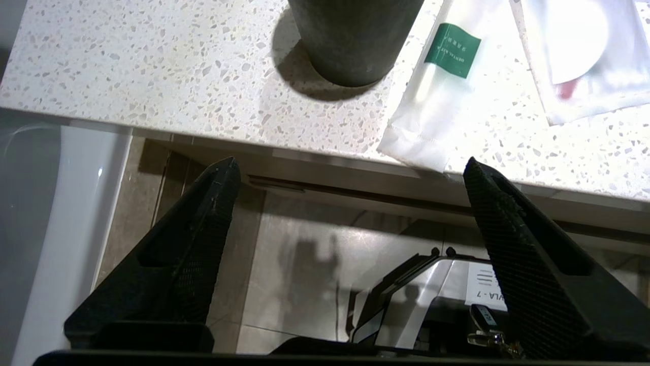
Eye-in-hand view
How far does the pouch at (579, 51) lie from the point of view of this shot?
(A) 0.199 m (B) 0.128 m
(A)
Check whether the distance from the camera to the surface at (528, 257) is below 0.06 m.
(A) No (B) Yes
(A)
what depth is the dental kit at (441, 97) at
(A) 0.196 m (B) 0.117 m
(A)
